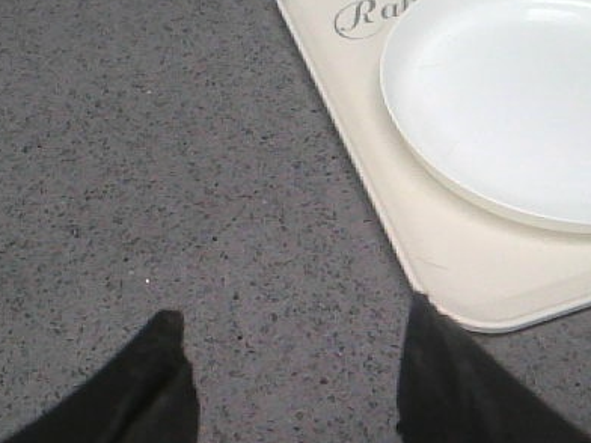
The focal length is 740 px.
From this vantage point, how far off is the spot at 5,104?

roughly 0.403 m

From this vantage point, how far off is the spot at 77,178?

roughly 0.370 m

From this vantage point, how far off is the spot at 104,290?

roughly 0.331 m

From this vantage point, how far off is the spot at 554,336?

roughly 0.307 m

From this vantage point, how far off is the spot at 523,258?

roughly 0.330 m

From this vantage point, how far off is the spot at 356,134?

roughly 0.377 m

